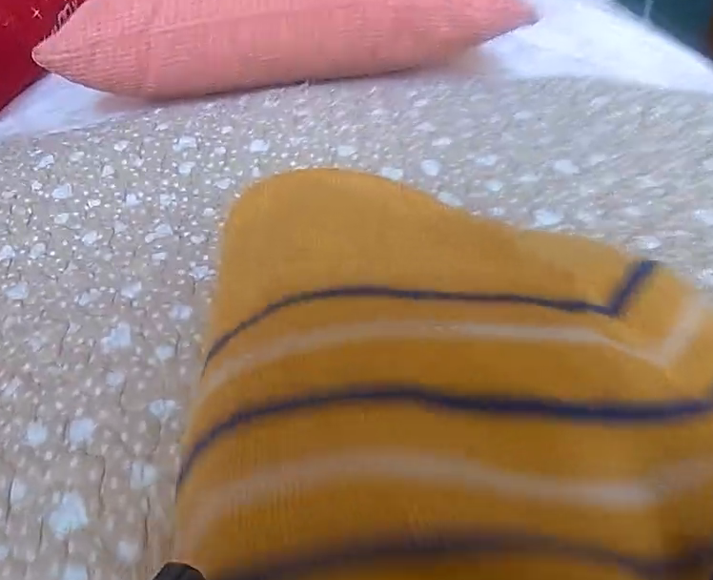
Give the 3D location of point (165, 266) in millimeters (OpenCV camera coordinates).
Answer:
(-103, -15, 307)

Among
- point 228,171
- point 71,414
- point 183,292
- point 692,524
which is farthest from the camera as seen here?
point 228,171

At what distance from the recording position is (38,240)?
33.9cm

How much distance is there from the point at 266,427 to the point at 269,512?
2.4 cm

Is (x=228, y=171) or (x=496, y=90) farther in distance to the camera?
(x=496, y=90)

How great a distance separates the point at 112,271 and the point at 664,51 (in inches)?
27.75

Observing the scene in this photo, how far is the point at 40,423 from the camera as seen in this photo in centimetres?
23.0

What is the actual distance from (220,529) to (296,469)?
22 mm

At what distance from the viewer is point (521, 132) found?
408 mm

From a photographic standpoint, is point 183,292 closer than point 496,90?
Yes

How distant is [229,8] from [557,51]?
37.5cm

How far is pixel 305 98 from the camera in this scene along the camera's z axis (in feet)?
1.53

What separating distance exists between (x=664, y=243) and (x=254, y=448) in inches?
10.47

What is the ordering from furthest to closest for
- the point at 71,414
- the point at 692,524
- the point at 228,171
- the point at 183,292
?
the point at 228,171, the point at 183,292, the point at 71,414, the point at 692,524

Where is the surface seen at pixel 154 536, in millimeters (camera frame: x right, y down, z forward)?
(-75, 83, 188)

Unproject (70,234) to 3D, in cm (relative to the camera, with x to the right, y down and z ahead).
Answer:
(-18.1, -4.1, 34.1)

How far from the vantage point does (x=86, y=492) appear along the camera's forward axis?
202 millimetres

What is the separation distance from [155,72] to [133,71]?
0.02m

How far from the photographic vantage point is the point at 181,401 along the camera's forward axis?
23.6 cm

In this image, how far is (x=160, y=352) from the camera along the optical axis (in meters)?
0.26

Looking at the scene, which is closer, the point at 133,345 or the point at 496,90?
the point at 133,345

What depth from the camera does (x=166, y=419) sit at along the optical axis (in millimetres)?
229

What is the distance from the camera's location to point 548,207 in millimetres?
327
